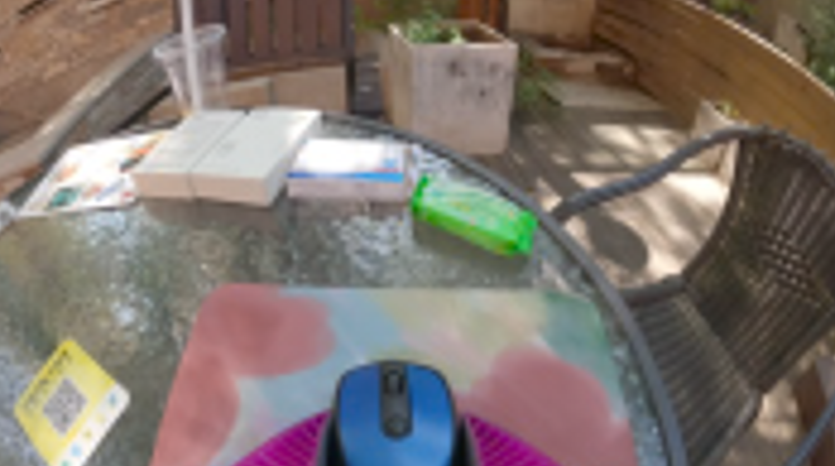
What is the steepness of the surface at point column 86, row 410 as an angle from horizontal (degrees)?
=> 0
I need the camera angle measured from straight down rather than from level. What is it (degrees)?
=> 48
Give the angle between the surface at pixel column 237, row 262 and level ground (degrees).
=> 0
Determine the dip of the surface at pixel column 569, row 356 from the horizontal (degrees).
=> 1
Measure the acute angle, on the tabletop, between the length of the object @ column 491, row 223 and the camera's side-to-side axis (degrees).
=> 32
